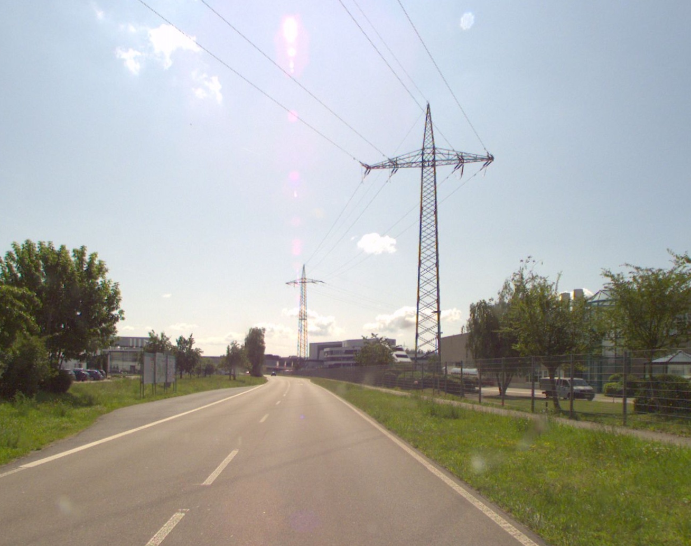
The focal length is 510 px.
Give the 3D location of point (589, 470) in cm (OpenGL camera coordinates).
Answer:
(365, -295, -770)

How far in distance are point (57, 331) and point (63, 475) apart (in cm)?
1768

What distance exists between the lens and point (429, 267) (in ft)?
215

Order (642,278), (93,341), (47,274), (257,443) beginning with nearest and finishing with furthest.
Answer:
(257,443), (642,278), (47,274), (93,341)

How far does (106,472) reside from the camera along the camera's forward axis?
7.14 m

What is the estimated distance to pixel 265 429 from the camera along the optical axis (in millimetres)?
13107

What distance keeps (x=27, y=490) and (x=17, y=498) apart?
1.69 ft

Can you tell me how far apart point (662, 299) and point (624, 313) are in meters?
1.88

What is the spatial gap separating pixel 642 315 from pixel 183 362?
200 feet

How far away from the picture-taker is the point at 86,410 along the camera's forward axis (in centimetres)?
1757

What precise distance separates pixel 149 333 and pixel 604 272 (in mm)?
46320

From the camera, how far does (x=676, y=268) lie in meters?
17.6

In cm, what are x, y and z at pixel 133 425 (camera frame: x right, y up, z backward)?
(-630, -441, -1413)

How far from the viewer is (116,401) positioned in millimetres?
23082

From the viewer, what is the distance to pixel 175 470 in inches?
293

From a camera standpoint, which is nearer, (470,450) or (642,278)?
(470,450)

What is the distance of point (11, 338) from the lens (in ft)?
38.2

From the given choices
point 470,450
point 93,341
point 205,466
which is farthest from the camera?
point 93,341

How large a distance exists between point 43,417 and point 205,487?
34.6 ft

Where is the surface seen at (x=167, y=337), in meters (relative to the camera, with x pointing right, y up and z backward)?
(-20.03, -7.07, -55.26)

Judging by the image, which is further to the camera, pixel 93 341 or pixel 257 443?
pixel 93 341

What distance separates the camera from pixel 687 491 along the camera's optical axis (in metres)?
6.14

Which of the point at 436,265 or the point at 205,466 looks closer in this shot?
the point at 205,466
